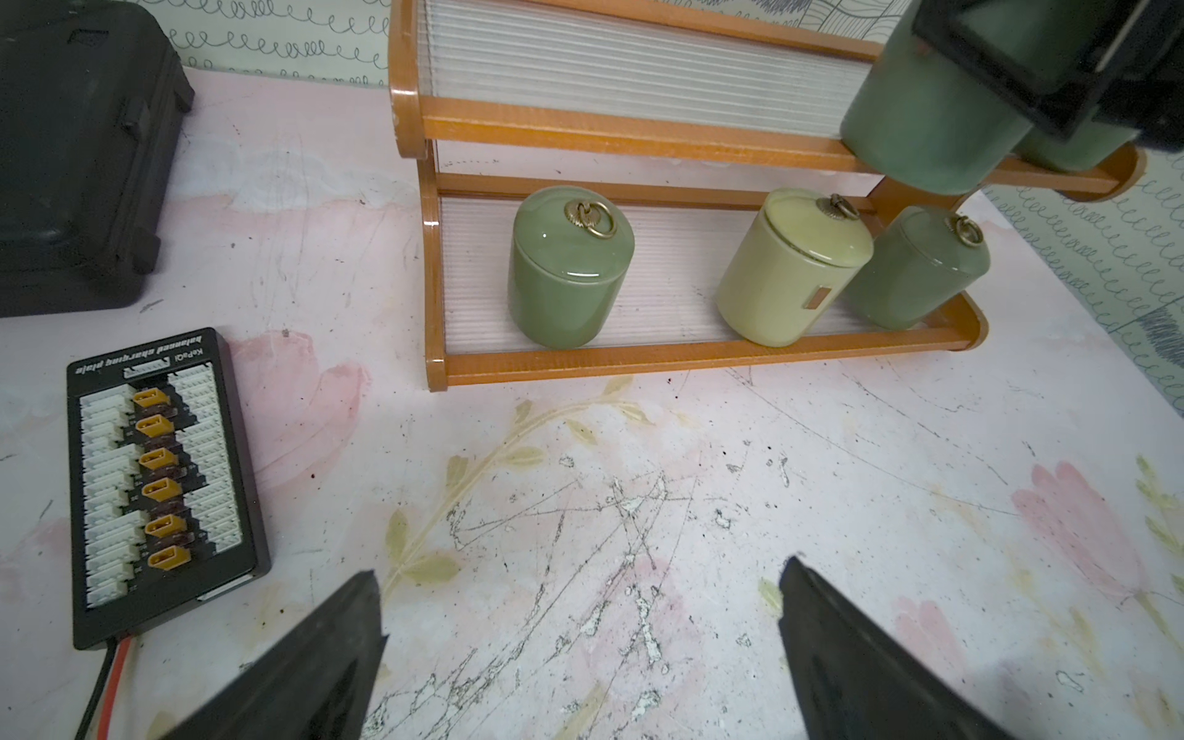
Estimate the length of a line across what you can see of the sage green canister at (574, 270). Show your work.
Actual size ≈ 6.7 cm
Opposite edges: (511, 248), (620, 287)
Size in the image = √((620 − 511)² + (287 − 248)²) = 116 px
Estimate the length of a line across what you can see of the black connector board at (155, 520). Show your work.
Actual size ≈ 14.4 cm
Opposite edges: (122, 349), (174, 616)
Size in the image = √((174 − 122)² + (616 − 349)²) = 272 px
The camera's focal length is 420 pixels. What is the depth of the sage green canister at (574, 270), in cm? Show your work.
Distance = focal length × actual size / size in the image = 420 × 6.7 / 116 = 24.3 cm
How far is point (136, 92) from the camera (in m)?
0.285
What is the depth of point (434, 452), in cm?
26.3
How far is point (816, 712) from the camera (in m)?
0.083
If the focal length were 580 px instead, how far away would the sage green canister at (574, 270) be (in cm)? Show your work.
Distance = focal length × actual size / size in the image = 580 × 6.7 / 116 = 33.5 cm
